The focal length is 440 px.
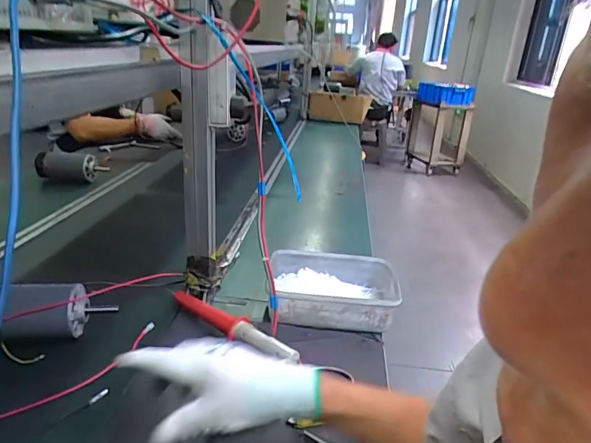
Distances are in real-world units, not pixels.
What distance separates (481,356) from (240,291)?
571 millimetres

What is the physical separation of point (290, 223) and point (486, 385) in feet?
3.70

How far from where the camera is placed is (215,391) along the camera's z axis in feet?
1.26

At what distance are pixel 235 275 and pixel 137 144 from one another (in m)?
1.26

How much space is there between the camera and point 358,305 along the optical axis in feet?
2.26

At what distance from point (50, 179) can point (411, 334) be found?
1618 millimetres

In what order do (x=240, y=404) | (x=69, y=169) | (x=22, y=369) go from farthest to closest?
(x=69, y=169) > (x=22, y=369) > (x=240, y=404)

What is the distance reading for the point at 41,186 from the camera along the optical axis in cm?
139.4

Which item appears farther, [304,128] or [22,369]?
[304,128]

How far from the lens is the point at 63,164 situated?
1365 mm

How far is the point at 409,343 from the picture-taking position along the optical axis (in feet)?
6.65

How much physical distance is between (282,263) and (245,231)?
0.26 metres

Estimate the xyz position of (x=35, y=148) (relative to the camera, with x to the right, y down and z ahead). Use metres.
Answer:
(-0.830, -0.231, 1.389)

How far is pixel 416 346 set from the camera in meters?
2.03

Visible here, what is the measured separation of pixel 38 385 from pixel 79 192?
915mm

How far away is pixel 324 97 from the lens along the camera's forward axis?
2.73 metres

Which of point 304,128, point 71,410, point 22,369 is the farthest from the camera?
point 304,128

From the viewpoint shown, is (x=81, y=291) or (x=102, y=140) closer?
(x=81, y=291)

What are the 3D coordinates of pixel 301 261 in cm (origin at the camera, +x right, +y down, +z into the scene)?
(1.1, 7.5, 81.9)

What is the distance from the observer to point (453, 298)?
2.18 metres

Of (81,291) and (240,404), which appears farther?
(81,291)

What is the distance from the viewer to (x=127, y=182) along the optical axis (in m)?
1.38

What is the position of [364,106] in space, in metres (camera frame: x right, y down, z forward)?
(0.454, -0.749, 2.845)
